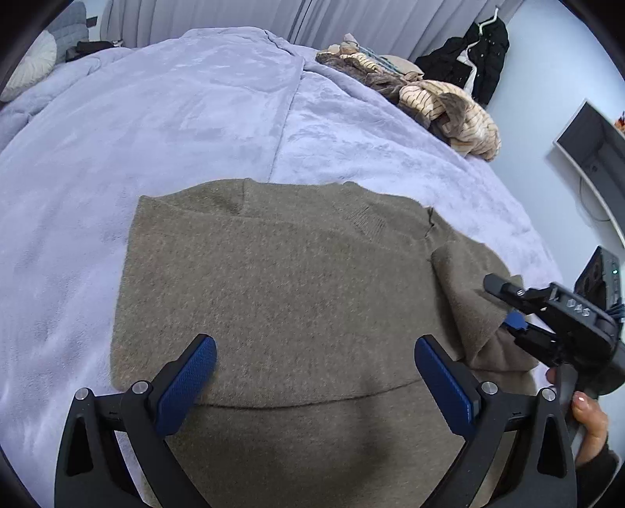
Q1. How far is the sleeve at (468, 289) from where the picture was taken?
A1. 19.9 centimeters

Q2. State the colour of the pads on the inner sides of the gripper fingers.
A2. The pads on the gripper fingers are dark blue.

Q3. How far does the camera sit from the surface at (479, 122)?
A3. 43.4 centimeters

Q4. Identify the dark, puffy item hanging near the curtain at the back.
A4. It is a black jacket on a hanger.

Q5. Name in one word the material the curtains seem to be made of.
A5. Fabric

